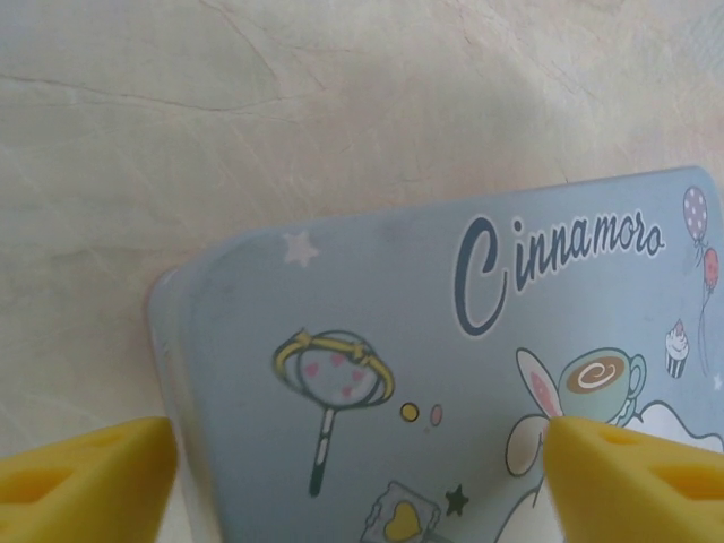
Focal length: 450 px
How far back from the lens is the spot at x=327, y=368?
It's about 70mm away.
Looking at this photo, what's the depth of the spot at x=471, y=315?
86mm or so.
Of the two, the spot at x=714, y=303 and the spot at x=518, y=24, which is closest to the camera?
I'd say the spot at x=714, y=303.
